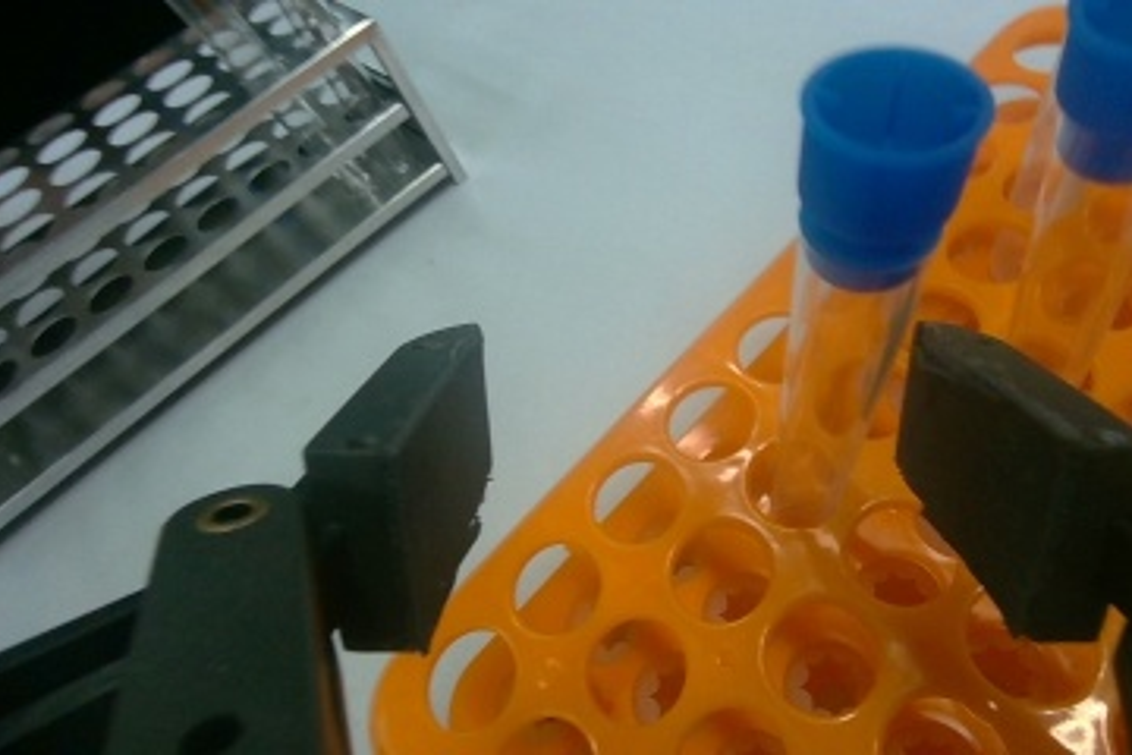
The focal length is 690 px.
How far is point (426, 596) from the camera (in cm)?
7.5
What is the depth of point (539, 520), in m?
0.140
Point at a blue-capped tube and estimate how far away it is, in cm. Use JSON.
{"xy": [894, 102], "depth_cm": 6.3}
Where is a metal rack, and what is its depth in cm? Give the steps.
Pixel: (312, 133)
Edges: (53, 117), (229, 347)
Apparent span = √((229 - 53)² + (347 - 117)²) = 290 px
Real span ≈ 11.1 cm
Depth = focal length · real span / apparent span = 690 · 11.1 / 290 = 26.4 cm
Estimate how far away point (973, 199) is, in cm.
15.6
